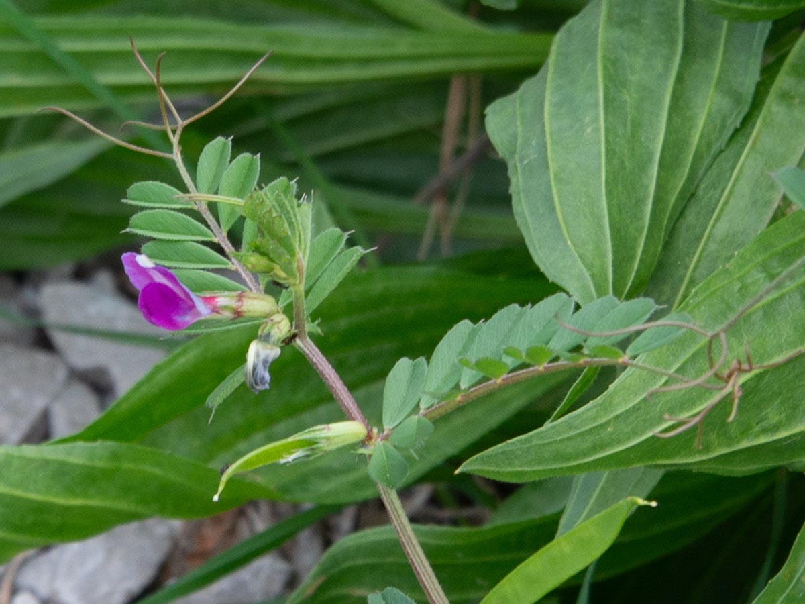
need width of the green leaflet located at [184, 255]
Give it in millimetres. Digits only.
5
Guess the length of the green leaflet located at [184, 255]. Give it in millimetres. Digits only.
16
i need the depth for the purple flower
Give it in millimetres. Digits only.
223
